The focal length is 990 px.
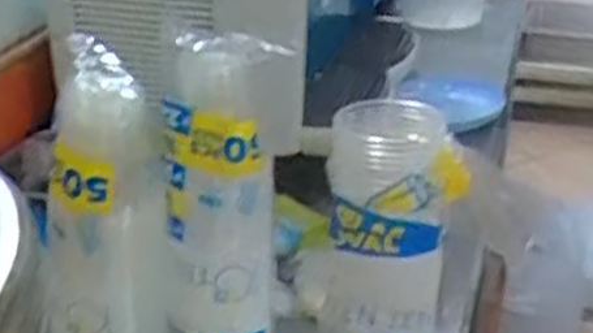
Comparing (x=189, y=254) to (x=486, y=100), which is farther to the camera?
(x=486, y=100)

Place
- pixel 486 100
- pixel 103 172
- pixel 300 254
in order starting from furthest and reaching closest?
pixel 486 100
pixel 300 254
pixel 103 172

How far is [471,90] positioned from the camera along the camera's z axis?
164.5 cm

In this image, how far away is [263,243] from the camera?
850 mm

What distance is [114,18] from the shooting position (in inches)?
51.72

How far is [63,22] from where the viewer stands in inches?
52.18

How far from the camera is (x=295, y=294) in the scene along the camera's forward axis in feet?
3.659

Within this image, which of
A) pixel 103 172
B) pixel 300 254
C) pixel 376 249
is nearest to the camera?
pixel 103 172

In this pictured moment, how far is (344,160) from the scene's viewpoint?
0.806m

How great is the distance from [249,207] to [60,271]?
0.535 ft

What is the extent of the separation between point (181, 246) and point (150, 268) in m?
0.032

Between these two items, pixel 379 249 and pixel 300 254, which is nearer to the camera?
pixel 379 249

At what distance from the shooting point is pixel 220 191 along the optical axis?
817 mm

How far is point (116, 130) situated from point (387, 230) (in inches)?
9.18

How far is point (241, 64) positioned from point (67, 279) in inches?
8.98

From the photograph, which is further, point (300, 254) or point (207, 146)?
point (300, 254)

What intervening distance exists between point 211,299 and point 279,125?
51.5 centimetres

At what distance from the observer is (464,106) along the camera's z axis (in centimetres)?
169.4

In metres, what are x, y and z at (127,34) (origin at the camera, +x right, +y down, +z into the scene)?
(-0.223, -0.174, 1.319)

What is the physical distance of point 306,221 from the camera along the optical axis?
1213 millimetres

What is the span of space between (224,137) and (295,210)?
0.449 metres

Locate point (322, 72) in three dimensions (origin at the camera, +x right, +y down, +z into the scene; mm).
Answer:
(40, -145, 1524)

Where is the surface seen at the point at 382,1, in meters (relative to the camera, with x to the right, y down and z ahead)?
(0.175, -0.335, 2.022)
